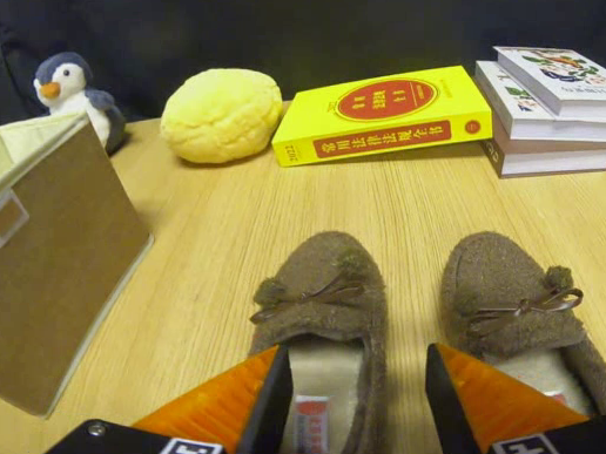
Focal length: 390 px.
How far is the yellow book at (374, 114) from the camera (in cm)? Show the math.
True span: about 26.0 cm
Edges: (278, 128), (485, 100)
Apparent span = sqrt((485 - 278)^2 + (128 - 100)^2) = 209 px
Distance = focal length * true span / apparent span = 390 * 26.0 / 209 = 48.5 cm
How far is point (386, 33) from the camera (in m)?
0.632
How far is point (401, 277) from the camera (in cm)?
30.4
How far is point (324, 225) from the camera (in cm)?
37.1
